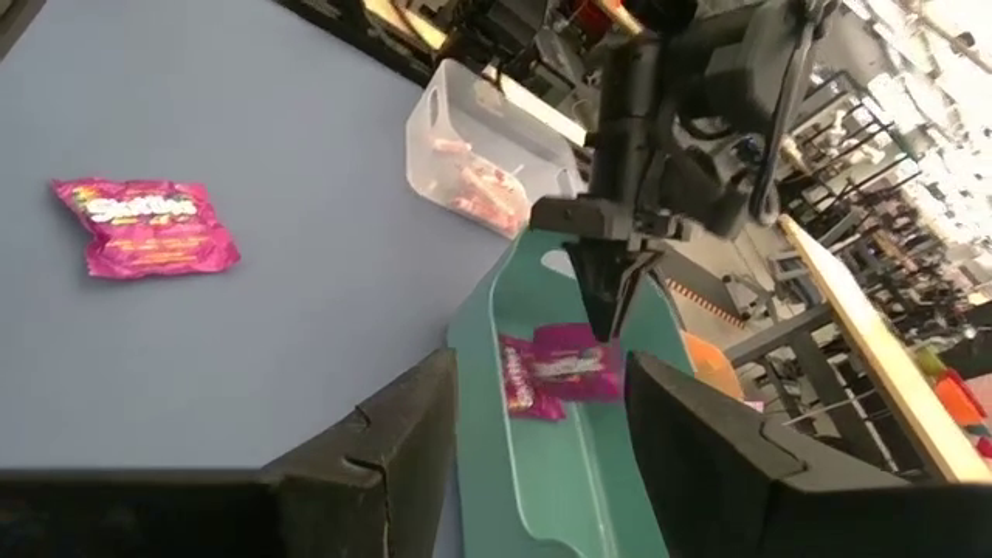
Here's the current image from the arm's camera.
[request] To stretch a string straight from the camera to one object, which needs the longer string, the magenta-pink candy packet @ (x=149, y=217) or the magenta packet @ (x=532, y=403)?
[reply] the magenta packet
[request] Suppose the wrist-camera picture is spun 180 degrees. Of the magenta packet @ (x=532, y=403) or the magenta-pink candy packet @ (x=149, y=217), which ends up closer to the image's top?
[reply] the magenta packet
